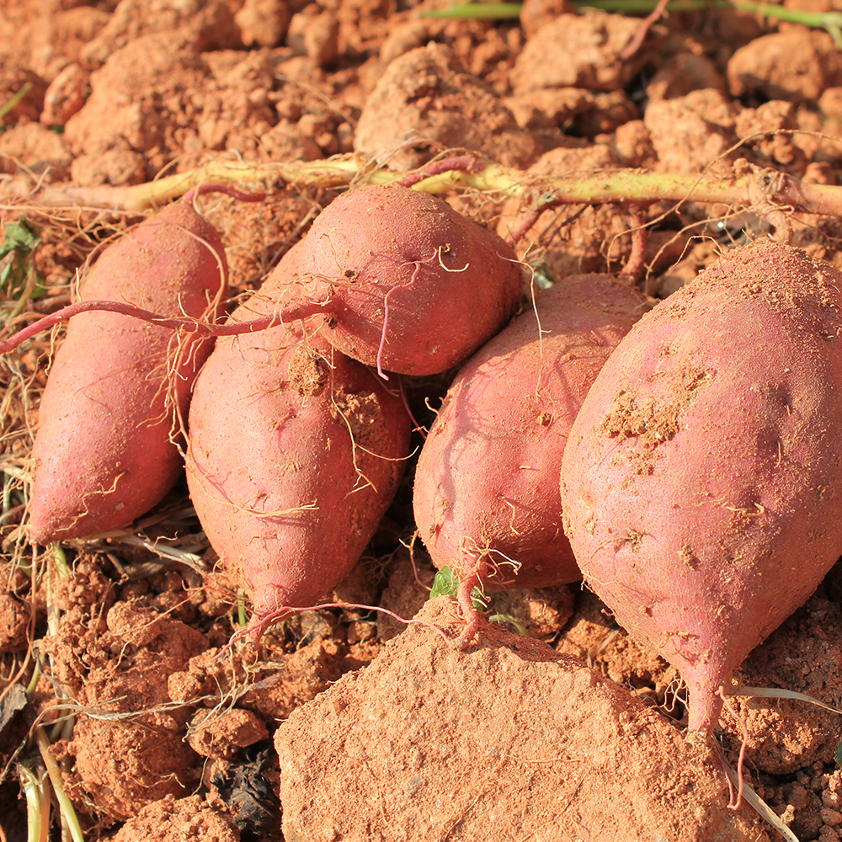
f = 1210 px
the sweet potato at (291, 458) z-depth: 44.1 cm.
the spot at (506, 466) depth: 42.4 cm.
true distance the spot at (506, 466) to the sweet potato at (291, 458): 7.9 cm.
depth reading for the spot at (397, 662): 39.8 cm.
